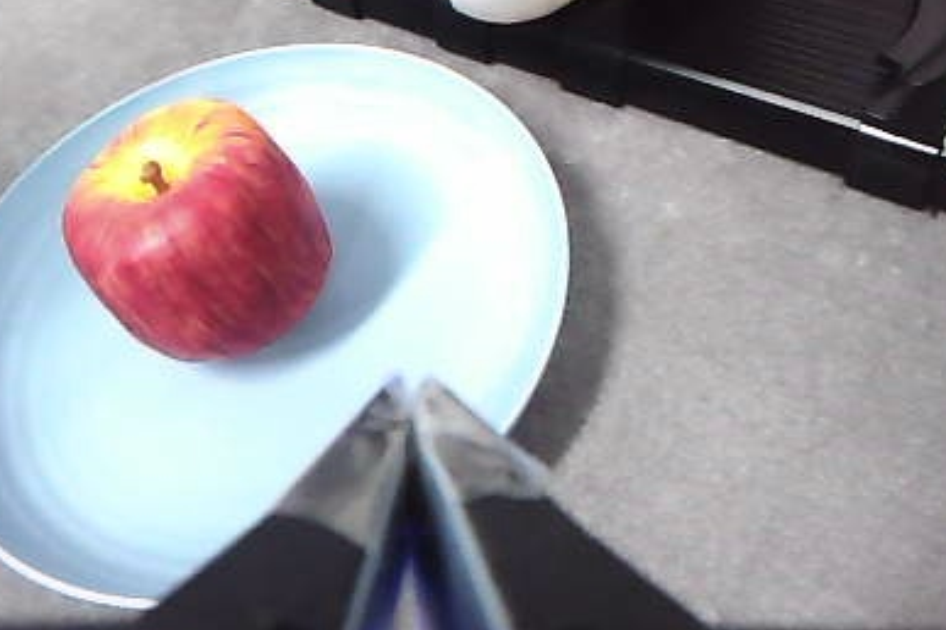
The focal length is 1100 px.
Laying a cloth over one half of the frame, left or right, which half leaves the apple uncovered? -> right
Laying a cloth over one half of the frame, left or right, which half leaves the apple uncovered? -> right
